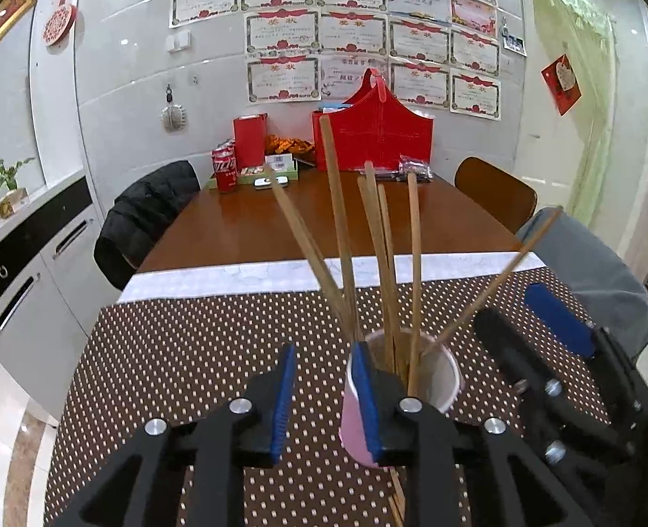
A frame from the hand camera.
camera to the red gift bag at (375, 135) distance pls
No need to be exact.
860 millimetres

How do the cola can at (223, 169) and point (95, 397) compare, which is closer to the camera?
Point (95, 397)

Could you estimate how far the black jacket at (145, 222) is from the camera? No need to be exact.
620 millimetres

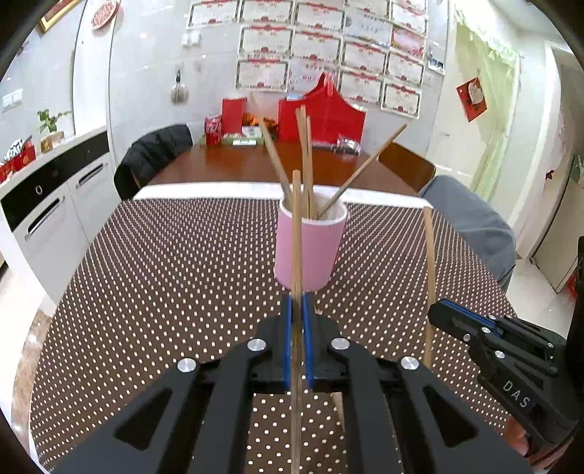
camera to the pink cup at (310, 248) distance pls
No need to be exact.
247 millimetres

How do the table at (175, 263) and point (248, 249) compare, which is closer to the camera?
The table at (175, 263)

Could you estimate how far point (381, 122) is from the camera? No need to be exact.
1117 millimetres

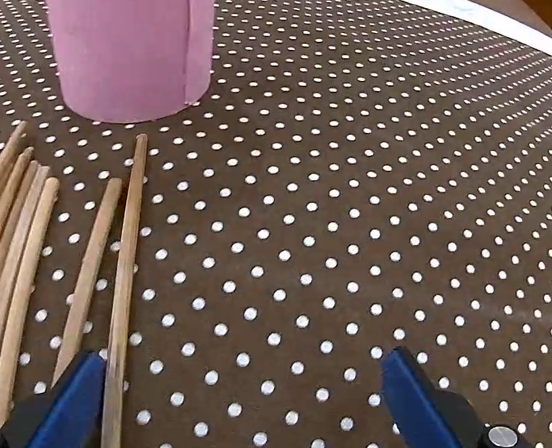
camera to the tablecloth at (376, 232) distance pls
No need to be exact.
164 millimetres

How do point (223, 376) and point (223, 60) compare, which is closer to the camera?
Point (223, 376)

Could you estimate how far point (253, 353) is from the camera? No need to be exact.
125 millimetres

